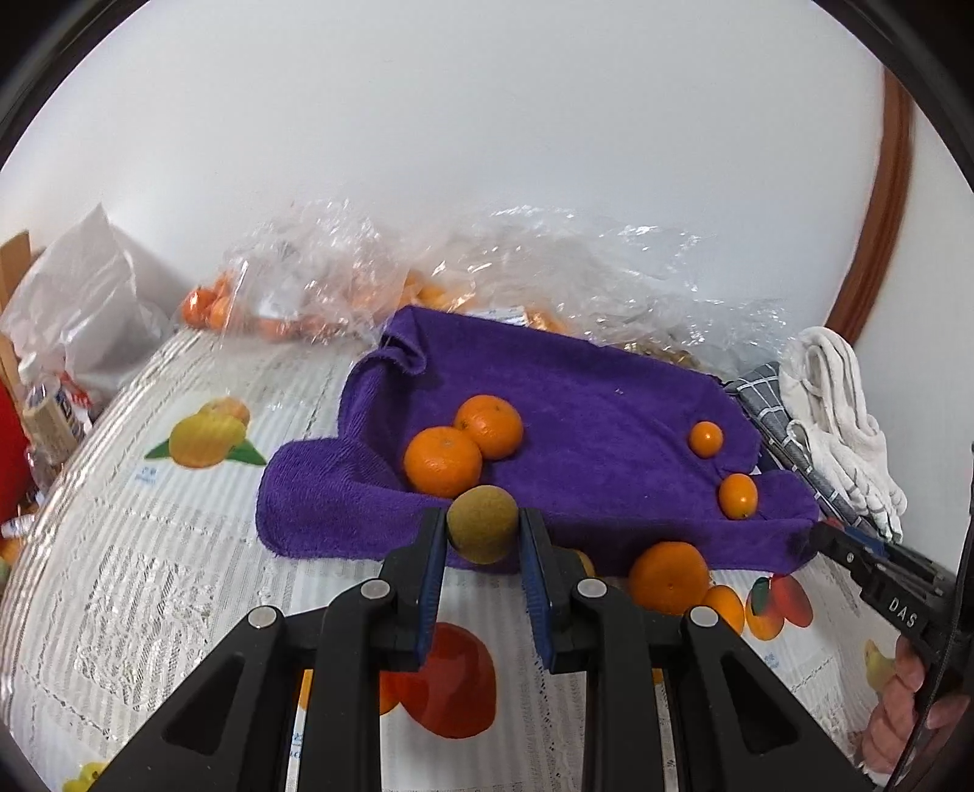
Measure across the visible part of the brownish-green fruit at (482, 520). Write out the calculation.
True size ≈ 2.6 cm
Endpoints: (482, 485), (482, 565)
Size in pixels = 565 − 485 = 80 px
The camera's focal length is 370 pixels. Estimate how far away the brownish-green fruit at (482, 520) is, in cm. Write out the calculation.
Depth = focal length × true size / size in pixels = 370 × 2.6 / 80 = 12.0 cm
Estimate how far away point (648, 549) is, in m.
0.164
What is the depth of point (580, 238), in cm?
34.7
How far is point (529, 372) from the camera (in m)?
0.322
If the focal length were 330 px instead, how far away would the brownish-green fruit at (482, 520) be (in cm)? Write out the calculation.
Depth = focal length × true size / size in pixels = 330 × 2.6 / 80 = 10.7 cm
